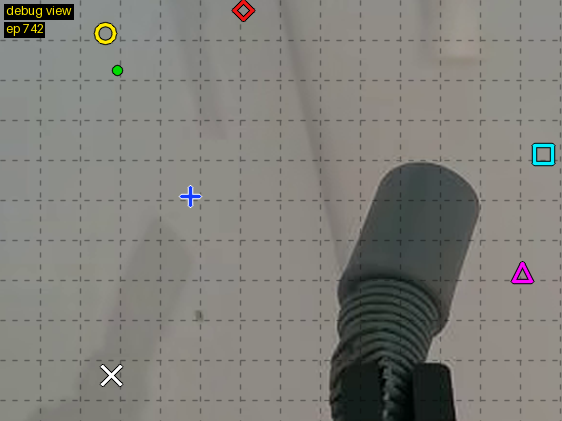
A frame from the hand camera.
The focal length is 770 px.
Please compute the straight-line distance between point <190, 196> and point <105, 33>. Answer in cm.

Approximately 7.5 cm.

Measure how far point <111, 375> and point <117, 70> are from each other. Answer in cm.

Approximately 13.2 cm.

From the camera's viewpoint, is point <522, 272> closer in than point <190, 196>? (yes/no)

No.

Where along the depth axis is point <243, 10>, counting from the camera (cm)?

Approximately 43.2 cm.

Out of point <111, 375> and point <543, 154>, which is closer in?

Point <111, 375>.

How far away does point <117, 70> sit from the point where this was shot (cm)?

Approximately 32.6 cm.

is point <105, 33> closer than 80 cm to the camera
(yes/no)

Yes.

